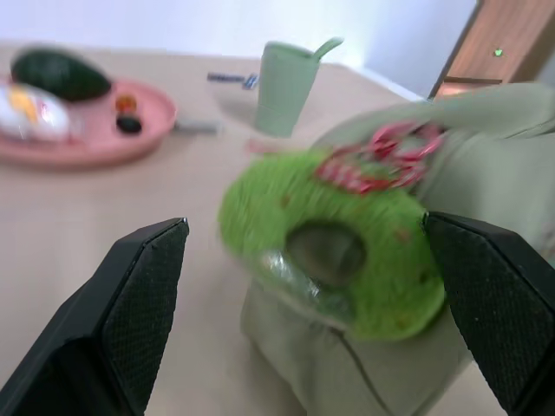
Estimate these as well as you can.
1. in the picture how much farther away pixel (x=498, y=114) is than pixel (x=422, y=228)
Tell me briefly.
The gap is 1.0in.
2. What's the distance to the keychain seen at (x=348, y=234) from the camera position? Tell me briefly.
The depth is 4.4in.
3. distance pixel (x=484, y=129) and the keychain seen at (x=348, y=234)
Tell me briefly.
It comes to 2.7in.
